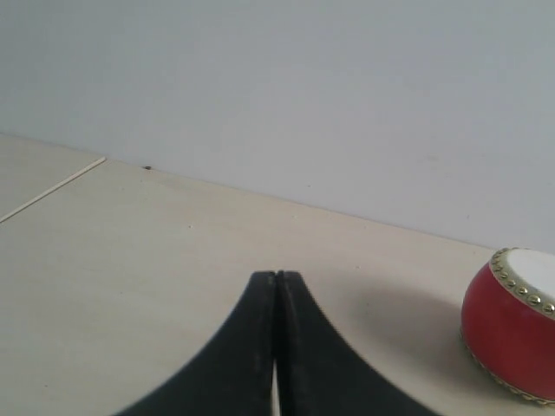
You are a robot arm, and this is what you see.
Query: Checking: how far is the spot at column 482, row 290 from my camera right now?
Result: 0.406m.
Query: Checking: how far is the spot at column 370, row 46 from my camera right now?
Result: 0.526m.
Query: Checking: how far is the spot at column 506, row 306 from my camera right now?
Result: 0.379m.
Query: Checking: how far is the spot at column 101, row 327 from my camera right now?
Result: 0.381m.
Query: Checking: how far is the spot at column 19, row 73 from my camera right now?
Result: 0.638m.
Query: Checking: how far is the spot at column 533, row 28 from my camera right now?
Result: 0.485m.
